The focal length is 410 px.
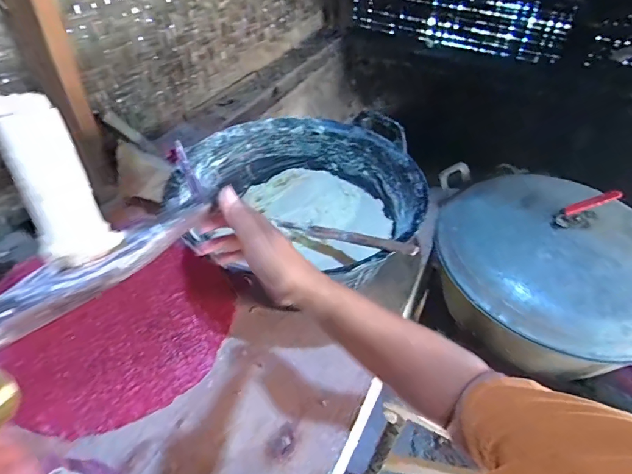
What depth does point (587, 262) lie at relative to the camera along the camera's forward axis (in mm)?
650

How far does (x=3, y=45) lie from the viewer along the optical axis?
0.79 m

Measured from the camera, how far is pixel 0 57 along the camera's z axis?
0.80 metres

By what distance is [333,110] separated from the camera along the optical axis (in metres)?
2.02

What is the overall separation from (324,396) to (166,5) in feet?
3.33

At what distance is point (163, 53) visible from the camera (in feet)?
3.68

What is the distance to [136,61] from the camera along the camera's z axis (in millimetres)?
1061

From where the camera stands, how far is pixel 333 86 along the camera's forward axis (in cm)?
194.9

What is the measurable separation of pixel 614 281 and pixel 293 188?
58.9 cm

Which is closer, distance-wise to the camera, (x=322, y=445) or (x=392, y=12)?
(x=322, y=445)

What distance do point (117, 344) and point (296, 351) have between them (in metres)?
0.28

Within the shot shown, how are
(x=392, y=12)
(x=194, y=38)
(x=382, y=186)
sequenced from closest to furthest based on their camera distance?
(x=382, y=186) < (x=194, y=38) < (x=392, y=12)

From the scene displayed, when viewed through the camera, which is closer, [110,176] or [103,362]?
[103,362]

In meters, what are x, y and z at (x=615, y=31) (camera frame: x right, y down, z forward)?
(1.144, -0.784, 1.477)

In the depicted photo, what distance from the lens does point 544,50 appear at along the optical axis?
5.481 feet

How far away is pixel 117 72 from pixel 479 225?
918 millimetres

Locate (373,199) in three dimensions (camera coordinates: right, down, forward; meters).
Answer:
(0.115, -0.074, 0.795)

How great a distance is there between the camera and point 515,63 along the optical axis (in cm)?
177.7

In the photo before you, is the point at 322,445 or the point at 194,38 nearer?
the point at 322,445

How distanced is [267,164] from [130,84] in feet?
1.62

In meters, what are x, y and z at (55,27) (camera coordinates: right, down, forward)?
(-0.465, -0.376, 0.761)

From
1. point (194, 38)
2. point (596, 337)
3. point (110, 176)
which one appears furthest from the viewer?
point (194, 38)

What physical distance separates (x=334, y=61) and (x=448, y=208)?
1.31 m
